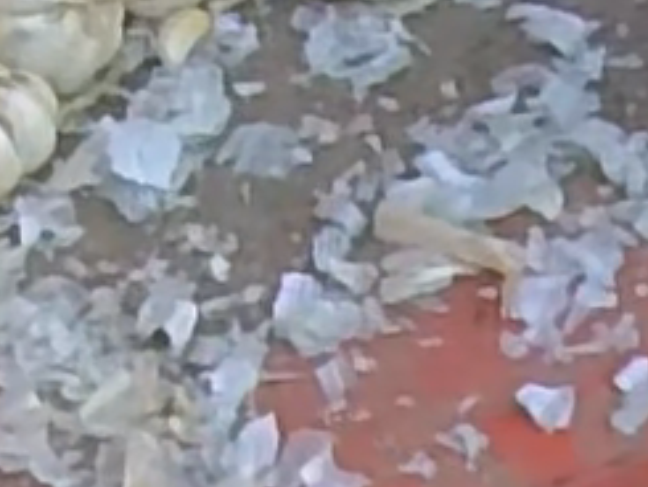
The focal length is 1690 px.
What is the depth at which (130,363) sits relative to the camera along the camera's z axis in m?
0.543

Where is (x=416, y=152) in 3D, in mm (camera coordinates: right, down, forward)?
(33, -33, 604)

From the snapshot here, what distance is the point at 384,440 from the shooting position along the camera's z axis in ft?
1.699

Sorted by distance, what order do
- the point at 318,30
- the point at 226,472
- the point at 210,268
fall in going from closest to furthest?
the point at 226,472 → the point at 210,268 → the point at 318,30

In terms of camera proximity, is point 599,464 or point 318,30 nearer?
point 599,464

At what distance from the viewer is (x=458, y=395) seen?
52.8cm

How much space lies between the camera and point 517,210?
0.579m

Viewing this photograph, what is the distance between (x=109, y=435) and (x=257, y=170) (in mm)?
126

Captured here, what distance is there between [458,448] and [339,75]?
181 mm

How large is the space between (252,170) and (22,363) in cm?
11.3

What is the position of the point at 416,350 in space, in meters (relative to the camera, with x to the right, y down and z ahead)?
(0.029, 0.034, 0.542)

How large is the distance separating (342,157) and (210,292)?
7.9 cm

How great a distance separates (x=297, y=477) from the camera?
508 mm

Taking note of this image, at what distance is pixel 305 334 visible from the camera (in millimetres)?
548

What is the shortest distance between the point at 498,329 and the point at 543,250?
0.037 m

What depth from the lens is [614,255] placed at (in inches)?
22.15

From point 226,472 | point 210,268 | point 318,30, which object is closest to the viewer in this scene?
point 226,472

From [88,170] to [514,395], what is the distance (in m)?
0.181

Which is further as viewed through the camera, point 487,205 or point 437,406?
point 487,205

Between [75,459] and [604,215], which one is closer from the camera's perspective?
[75,459]

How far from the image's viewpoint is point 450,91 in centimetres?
62.8

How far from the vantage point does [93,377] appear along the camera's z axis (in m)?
0.539

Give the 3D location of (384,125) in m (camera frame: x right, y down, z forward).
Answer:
(0.022, -0.043, 0.619)
